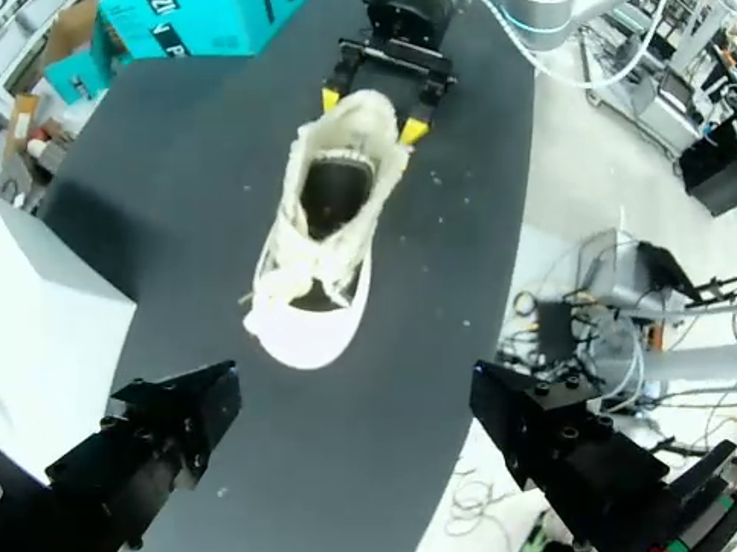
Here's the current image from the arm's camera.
[request] Has the spot at 452,331 got more than 500 mm of space between it and the camera? (yes/no)
[reply] No
[request] the depth at the spot at 191,134? In millimeters, please. A rough figure will do.
[reply] The spot at 191,134 sits about 333 mm away.
[request] distance from the spot at 99,284 to the spot at 559,420? In millimeters, please. A rough figure will do.
[reply] Somewhere around 392 mm.
[request] How far from the spot at 275,471 is the spot at 191,134? In millimeters, please. A rough figure will do.
[reply] Estimated: 397 mm.
[request] What distance separates the spot at 112,456 from the camera? In millimeters, please. A rough figure will do.
[reply] I'd say 41 mm.
